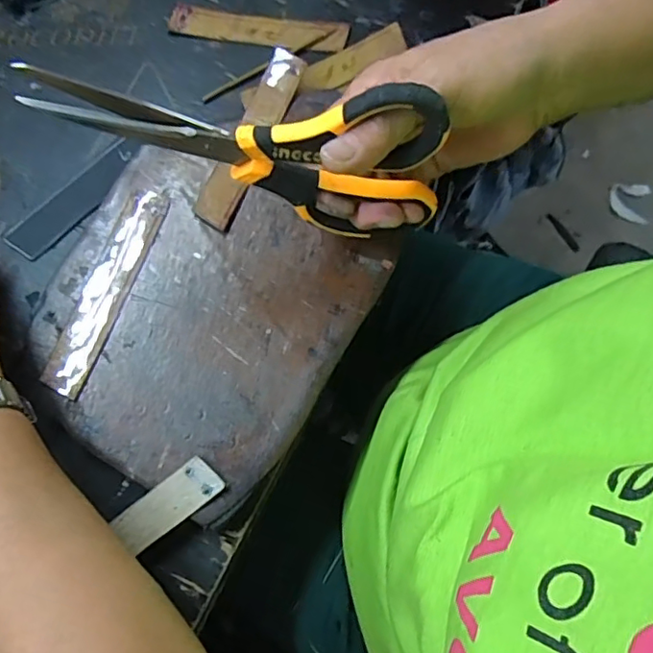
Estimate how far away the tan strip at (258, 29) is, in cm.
39.1
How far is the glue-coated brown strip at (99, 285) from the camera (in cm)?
33.3
